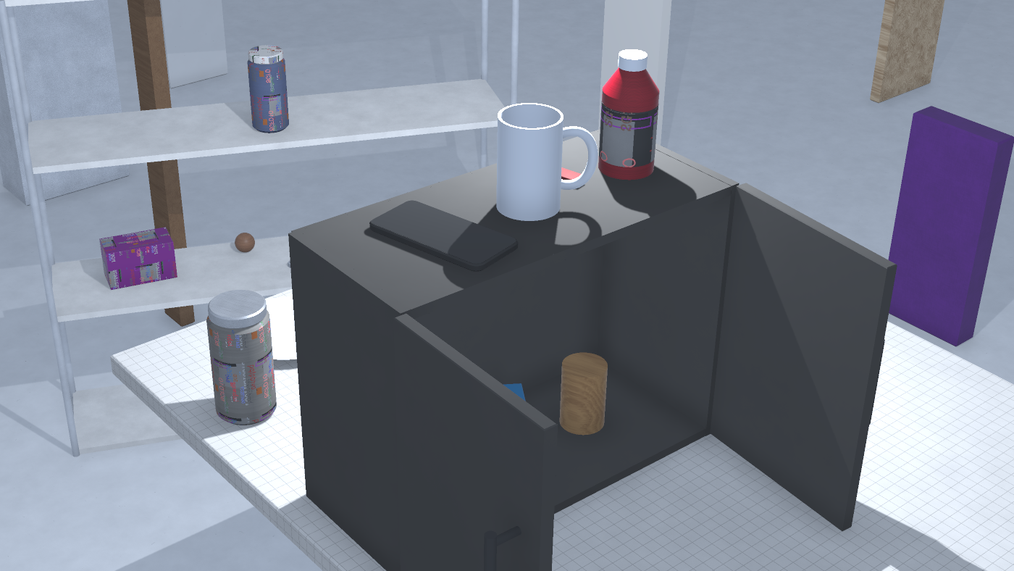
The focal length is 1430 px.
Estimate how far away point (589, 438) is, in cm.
166.1
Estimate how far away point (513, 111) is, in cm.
144.8
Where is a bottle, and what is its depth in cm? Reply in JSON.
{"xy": [629, 119], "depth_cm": 149.6}
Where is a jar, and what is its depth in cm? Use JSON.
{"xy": [241, 357], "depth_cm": 163.6}
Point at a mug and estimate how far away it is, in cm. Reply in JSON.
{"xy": [535, 161], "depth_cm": 141.3}
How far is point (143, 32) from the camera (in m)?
2.881
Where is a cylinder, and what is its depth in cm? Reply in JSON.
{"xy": [583, 393], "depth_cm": 163.7}
